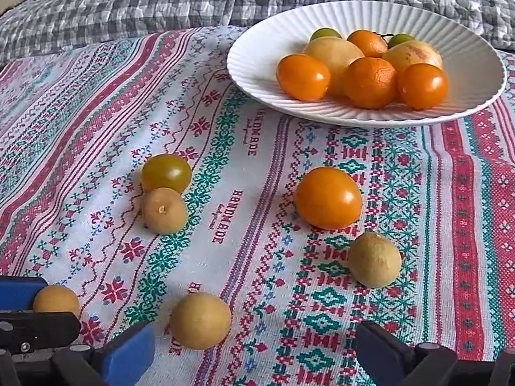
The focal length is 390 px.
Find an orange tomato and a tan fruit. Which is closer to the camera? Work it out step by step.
Orange tomato: pixel (328, 197), depth ≈ 19.6 cm
Tan fruit: pixel (201, 319), depth ≈ 16.5 cm
Compare the depths: 16.5 < 19.6
Closer: tan fruit
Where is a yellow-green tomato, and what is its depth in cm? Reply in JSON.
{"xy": [165, 173], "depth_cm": 23.2}
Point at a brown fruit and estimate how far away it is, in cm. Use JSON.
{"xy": [164, 210], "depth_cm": 21.5}
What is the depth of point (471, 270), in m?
0.176
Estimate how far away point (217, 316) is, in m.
0.168
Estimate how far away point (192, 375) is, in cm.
17.2
